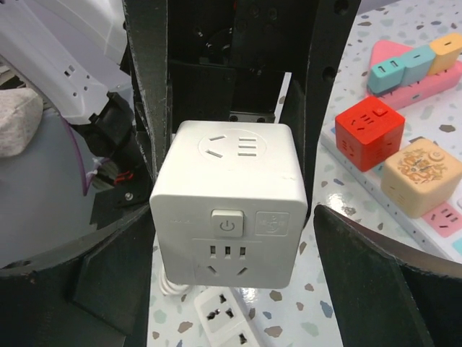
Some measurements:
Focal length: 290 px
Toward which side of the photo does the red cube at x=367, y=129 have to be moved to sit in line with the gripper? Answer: left
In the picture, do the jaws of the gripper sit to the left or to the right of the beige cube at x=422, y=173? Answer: left
